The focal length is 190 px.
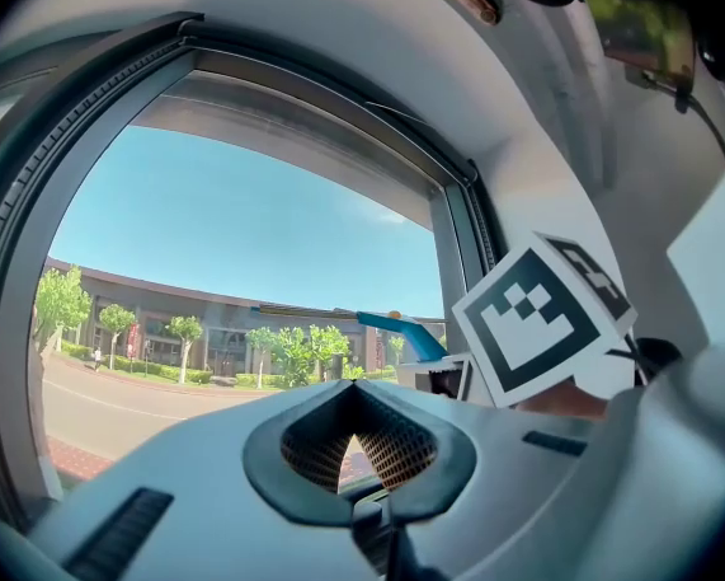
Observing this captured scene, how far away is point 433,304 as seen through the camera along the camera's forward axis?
0.558 meters

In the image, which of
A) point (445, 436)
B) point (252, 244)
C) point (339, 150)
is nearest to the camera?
point (445, 436)

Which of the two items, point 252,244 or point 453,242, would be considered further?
point 453,242

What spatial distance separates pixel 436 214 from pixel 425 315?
34.3 cm

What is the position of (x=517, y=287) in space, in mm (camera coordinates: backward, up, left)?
(-78, 1, -74)

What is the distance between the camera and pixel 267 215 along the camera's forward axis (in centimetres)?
36.0

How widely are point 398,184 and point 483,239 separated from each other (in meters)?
0.303

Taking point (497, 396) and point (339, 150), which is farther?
point (339, 150)

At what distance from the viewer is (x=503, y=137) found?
41.6 cm

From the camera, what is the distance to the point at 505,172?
440 millimetres

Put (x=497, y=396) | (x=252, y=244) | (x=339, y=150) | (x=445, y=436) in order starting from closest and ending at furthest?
(x=445, y=436) < (x=497, y=396) < (x=252, y=244) < (x=339, y=150)

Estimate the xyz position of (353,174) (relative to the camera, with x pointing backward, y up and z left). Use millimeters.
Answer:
(-477, 317, 22)

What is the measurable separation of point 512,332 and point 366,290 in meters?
0.384

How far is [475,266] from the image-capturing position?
46.5cm

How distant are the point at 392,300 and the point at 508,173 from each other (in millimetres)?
510

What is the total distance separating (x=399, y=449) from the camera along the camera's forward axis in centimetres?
7.0

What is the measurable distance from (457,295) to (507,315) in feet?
1.580

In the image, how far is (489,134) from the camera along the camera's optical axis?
416 millimetres

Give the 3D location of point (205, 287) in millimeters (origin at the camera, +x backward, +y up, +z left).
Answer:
(-290, 4, 289)

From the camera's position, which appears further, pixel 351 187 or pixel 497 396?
pixel 351 187

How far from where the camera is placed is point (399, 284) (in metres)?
0.507

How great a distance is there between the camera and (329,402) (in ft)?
0.266

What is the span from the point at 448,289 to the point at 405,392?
520 millimetres
